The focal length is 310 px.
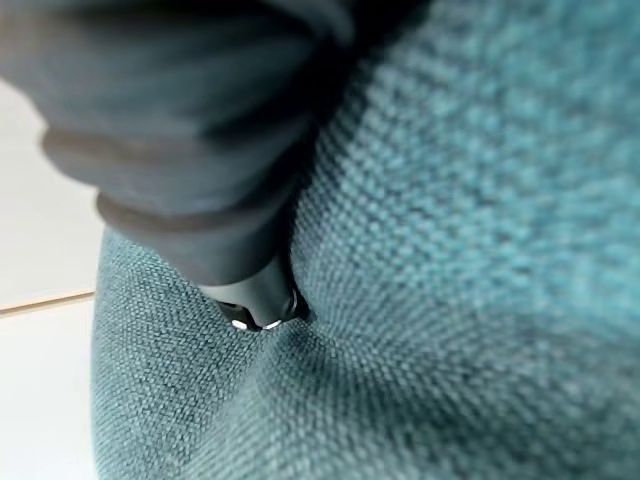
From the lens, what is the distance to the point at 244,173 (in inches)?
2.42

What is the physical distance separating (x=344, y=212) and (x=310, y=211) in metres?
0.011

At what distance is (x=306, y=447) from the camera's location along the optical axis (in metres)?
0.073

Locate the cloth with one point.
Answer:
(220, 375)

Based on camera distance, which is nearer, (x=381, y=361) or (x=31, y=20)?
(x=31, y=20)

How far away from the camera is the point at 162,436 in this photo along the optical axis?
9.8cm

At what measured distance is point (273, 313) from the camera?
9.2 cm

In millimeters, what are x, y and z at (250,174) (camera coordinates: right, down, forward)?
(-11, -16, 63)

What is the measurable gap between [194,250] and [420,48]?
60mm

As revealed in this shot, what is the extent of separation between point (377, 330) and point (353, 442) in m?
0.024

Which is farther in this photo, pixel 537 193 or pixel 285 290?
pixel 285 290

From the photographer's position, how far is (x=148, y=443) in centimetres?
9.9

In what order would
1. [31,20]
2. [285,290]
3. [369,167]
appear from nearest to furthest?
[31,20], [369,167], [285,290]

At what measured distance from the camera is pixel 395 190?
0.200 feet

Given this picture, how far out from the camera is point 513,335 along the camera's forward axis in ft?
0.183

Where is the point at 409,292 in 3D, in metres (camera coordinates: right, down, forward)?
(0.021, 0.008, 0.065)

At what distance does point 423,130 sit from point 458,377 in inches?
1.85

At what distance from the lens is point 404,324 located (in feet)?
0.223
